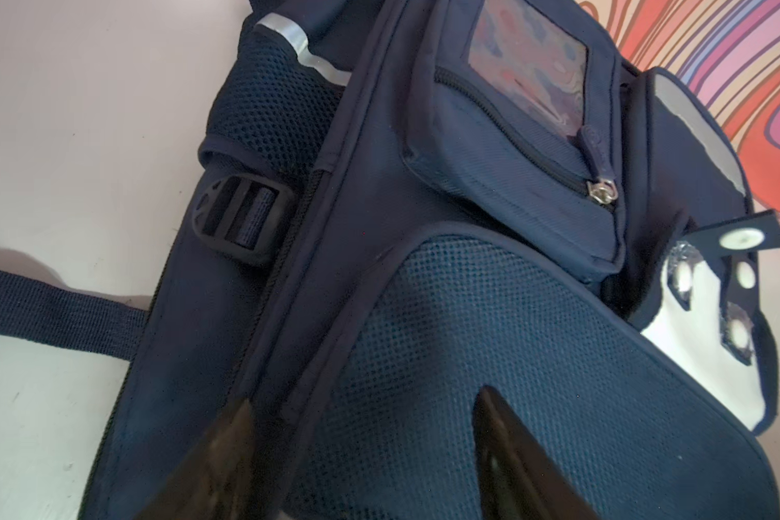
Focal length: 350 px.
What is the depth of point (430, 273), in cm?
11.0
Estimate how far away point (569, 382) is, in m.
0.126
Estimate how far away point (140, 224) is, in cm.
18.7
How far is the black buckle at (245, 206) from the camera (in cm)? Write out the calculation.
True span ≈ 3.3 cm
Edges: (226, 254), (258, 176)
Span in the image = √((258 − 226)² + (254 − 176)²) = 84 px
Distance from the camera = focal length × true span / span in the image = 350 × 3.3 / 84 = 13.8 cm
